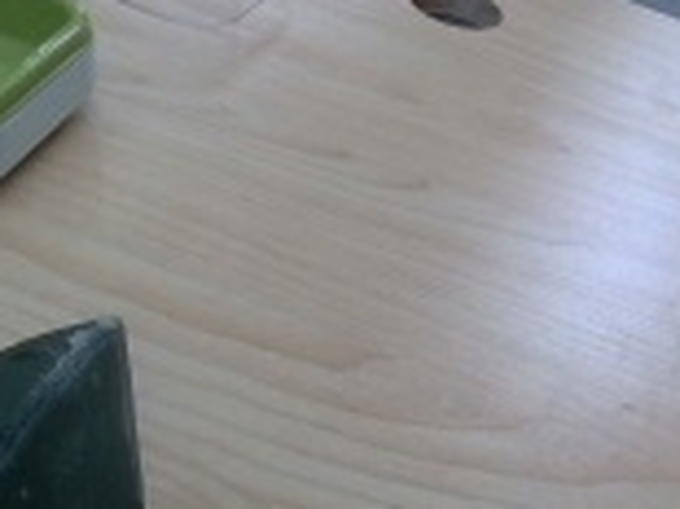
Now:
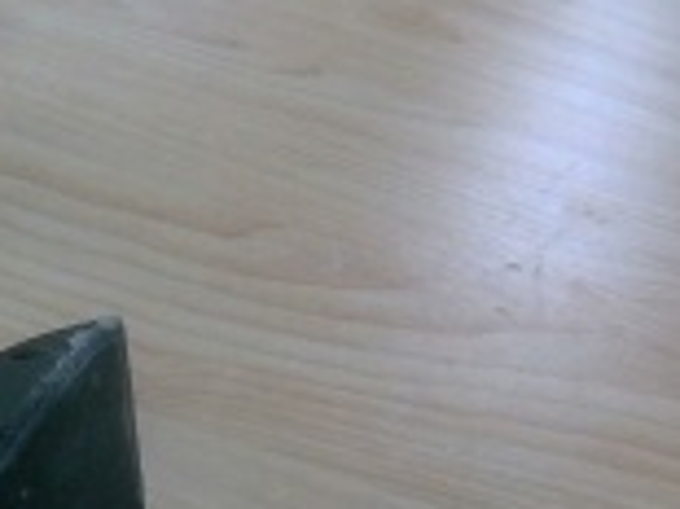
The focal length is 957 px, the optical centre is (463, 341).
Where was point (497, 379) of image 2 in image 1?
out of view
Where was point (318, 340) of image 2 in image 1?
[426, 487]
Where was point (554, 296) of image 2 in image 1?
[671, 440]
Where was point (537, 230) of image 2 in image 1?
[650, 364]
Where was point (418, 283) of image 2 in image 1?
[530, 423]
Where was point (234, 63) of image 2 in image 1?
[341, 176]
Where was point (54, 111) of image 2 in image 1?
[163, 227]
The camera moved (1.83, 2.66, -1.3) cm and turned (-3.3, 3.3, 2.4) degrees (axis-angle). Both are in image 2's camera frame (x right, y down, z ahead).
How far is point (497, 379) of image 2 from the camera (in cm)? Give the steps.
Same point in image 1: out of view, so can't triangulate
Estimated depth ~ 28.6 cm
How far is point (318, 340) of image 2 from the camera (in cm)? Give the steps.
Same point in image 1: (426, 487)
Lens distortion: small
Corrected for the turn = (426, 487) rotated by (3.3, -3.3, -2.4) degrees = (376, 434)
Disparity in y = 434 - 340 = 94 px
Pixels from centre = 434 - 341 = 93 px
Depth = (focal length * move down - pixels from centre * move ahead) / disparity = (957 * 2.66 - 93 * (-1.3)) / 94 = (2545.62 - (-120.9)) / 94 = 2666.52 / 94 = 28.4 cm
